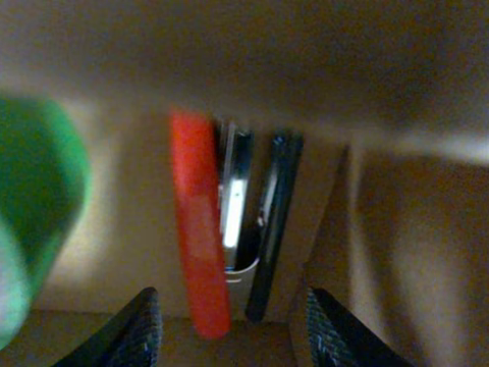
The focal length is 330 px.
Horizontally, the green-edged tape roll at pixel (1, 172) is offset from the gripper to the left.
